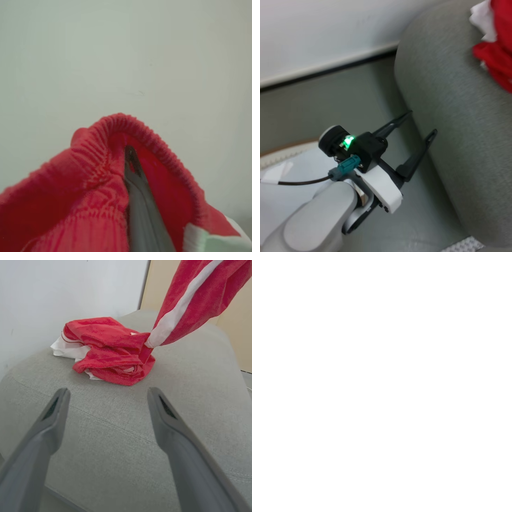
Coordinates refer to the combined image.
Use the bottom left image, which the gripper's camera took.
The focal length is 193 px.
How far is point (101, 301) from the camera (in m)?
0.94
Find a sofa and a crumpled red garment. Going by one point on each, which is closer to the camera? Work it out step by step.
Sofa: pixel (117, 451), depth ≈ 30.8 cm
Crumpled red garment: pixel (107, 350), depth ≈ 35.9 cm
Comparison: 30.8 < 35.9
Closer: sofa
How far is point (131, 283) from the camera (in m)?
1.23
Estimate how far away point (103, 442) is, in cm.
31.5
